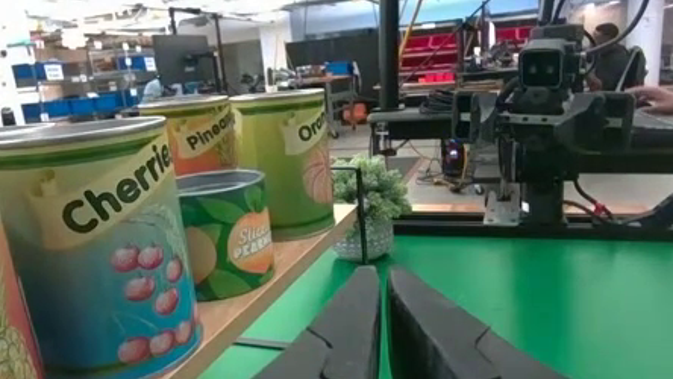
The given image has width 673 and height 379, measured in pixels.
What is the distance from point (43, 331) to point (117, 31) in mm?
6285

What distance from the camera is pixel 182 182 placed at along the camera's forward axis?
294mm

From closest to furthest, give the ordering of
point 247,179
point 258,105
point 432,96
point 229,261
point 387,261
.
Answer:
1. point 229,261
2. point 247,179
3. point 258,105
4. point 387,261
5. point 432,96

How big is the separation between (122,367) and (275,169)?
17.3 centimetres

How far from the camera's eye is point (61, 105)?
225.61 inches

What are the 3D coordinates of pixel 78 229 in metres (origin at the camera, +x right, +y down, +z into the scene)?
(-0.092, 0.014, 0.175)

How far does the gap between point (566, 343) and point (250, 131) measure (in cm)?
35.2

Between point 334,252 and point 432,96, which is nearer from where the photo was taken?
point 334,252

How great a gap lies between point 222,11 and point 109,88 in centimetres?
162.5

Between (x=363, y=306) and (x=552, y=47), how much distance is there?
21.05 inches

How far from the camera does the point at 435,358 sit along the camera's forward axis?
68mm

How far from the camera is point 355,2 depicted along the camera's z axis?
5.72m

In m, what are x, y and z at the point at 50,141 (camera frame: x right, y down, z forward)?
(-0.098, -0.016, 0.168)

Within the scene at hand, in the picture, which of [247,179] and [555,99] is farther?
[555,99]

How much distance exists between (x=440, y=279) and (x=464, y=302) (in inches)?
2.63

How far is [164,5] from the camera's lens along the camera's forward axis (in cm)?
559.5

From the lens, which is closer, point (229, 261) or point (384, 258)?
point (229, 261)

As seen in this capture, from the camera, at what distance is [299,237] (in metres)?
0.35

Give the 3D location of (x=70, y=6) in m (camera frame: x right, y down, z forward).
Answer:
(-3.014, -2.067, 5.579)

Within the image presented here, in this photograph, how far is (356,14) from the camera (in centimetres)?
576.1

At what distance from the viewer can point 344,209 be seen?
1.341ft

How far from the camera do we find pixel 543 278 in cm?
59.2

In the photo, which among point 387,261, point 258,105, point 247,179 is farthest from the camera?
point 387,261
